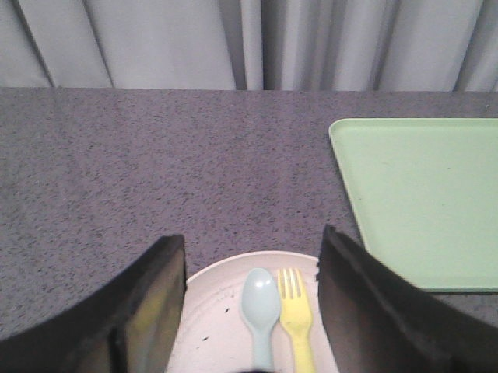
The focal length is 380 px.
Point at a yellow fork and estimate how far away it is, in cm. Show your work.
Pixel: (296, 311)
Endpoints: (278, 321), (313, 320)
Span in the image = √((313 − 278)² + (321 − 320)²) = 35 px
True span ≈ 2.7 cm
Depth = focal length × true span ÷ span in the image = 380 × 2.7 ÷ 35 = 29.3 cm
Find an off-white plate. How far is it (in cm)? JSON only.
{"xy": [226, 311], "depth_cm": 31.6}
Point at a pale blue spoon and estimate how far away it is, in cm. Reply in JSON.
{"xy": [261, 307], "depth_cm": 30.9}
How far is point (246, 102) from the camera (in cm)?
58.6
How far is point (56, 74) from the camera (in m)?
0.60
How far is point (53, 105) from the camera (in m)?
0.57
